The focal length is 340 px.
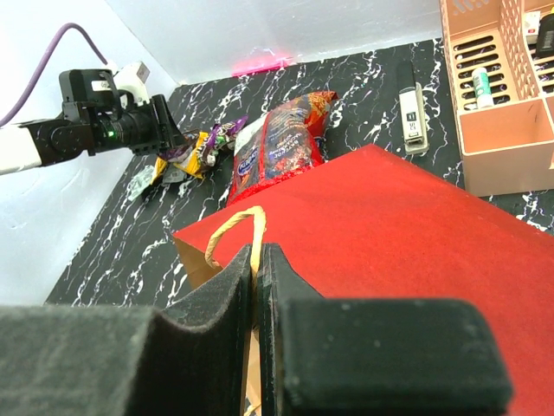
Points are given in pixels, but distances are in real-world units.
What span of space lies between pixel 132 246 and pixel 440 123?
0.615m

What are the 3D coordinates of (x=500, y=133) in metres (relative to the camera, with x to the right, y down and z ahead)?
(0.269, -0.094, 0.406)

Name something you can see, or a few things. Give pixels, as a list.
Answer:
- thin brown cord handle (258,227)

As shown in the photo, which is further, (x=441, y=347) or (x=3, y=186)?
(x=3, y=186)

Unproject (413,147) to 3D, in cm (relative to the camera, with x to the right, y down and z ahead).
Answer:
(20.0, -9.3, 49.9)

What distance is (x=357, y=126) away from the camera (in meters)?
0.587

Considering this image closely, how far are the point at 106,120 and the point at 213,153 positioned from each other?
22.7 cm

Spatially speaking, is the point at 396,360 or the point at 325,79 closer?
the point at 396,360

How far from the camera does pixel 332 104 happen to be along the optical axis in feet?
2.113

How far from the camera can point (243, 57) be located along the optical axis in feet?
2.772

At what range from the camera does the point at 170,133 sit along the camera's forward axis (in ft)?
2.019

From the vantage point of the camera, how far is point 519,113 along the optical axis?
1.252ft

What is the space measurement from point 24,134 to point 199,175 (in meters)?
0.325

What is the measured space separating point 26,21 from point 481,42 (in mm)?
885

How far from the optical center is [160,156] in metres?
0.670

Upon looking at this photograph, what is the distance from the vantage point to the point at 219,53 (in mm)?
860

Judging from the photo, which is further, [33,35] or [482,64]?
[33,35]

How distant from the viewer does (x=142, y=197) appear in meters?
0.782
